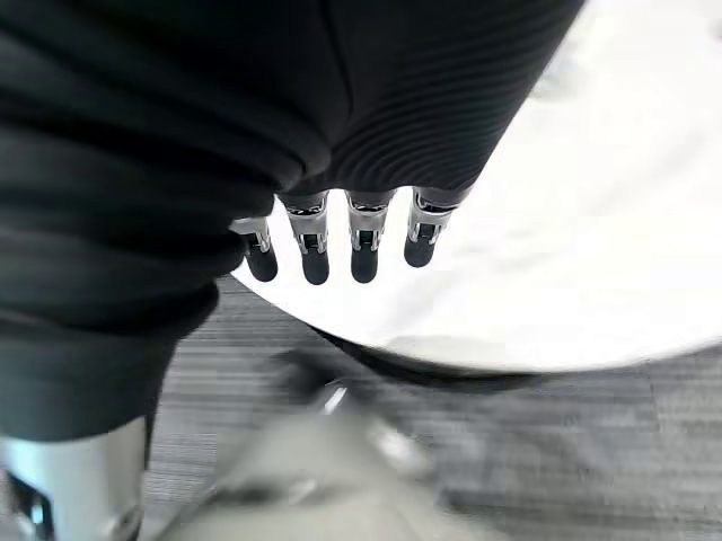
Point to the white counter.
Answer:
[588, 225]

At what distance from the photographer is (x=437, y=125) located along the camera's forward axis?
0.07 metres

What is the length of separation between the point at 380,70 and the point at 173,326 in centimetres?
5.4

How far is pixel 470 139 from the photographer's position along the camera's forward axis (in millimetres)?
76

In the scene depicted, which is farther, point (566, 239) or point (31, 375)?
point (566, 239)

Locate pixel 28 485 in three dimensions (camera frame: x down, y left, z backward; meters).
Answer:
(0.036, 0.057, -0.064)

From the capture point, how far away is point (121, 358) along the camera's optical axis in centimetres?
5.7

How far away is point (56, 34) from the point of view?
3.9cm

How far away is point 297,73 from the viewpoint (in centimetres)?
5.1

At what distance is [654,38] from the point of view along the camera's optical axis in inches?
9.49

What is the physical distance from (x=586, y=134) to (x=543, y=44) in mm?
251

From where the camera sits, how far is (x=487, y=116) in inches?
2.75

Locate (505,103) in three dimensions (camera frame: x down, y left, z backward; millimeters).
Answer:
(-35, -30, -67)

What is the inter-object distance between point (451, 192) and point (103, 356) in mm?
91

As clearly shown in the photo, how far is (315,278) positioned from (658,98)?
10.51 inches

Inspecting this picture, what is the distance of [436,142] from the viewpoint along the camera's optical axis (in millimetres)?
76

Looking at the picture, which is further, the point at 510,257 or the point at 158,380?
the point at 510,257

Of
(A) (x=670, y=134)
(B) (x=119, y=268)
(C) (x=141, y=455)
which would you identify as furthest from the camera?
(A) (x=670, y=134)
